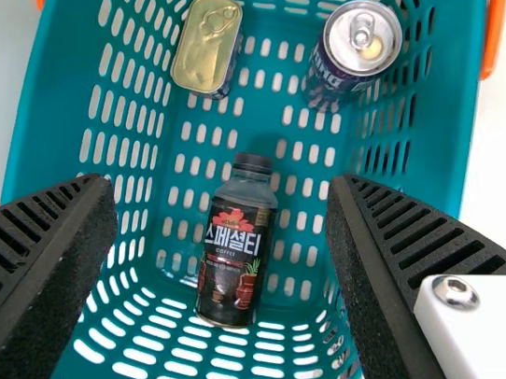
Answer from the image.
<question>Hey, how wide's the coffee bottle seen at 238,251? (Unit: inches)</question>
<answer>2.4 inches</answer>
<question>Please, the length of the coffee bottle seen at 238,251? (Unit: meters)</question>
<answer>0.162 meters</answer>
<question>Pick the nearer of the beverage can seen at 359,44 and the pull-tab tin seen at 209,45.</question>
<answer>the beverage can</answer>
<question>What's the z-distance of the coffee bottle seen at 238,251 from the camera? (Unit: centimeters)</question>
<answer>33.2 centimeters</answer>
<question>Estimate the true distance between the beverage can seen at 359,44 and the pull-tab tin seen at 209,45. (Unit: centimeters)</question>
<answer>16.5 centimeters</answer>
